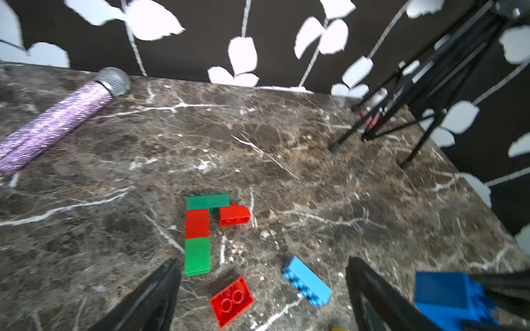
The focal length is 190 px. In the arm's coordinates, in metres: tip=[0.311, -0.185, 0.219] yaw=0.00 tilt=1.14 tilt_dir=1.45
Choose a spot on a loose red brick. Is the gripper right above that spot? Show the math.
Loose red brick: pixel (232, 301)
Spot straight below the gripper: (223, 294)
Offset right in the picture ≈ 0.012 m
Offset up in the picture ≈ -0.007 m
Picture right, in the arm's axes = (cos(yaw), sin(yaw)) = (cos(0.00), sin(0.00)) = (1.000, 0.000)
Picture up, in the arm's axes = (-sin(yaw), cos(yaw)) = (0.000, 1.000)
Move = offset right × picture right + offset up × picture up = 0.012 × (1.000, 0.000) + (-0.007) × (0.000, 1.000) = (0.012, -0.007) m
Target = tip + move = (0.311, -0.185) + (0.012, -0.007) = (0.323, -0.192) m
Distance to move = √(0.012² + (-0.007)²) = 0.014 m
Lined up (within 0.02 m)? 0.014 < 0.02, so yes
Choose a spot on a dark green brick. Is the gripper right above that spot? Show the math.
Dark green brick: pixel (207, 200)
Spot straight below the gripper: (223, 294)
Offset right in the picture ≈ -0.039 m
Offset up in the picture ≈ 0.111 m
Picture right, in the arm's axes = (cos(yaw), sin(yaw)) = (cos(0.00), sin(0.00)) = (1.000, 0.000)
Picture up, in the arm's axes = (-sin(yaw), cos(yaw)) = (0.000, 1.000)
Move = offset right × picture right + offset up × picture up = -0.039 × (1.000, 0.000) + 0.111 × (0.000, 1.000) = (-0.039, 0.111) m
Target = tip + move = (0.311, -0.185) + (-0.039, 0.111) = (0.272, -0.074) m
Distance to move = √((-0.039)² + 0.111²) = 0.118 m
Lined up (within 0.02 m)? 0.118 ≥ 0.02, so no
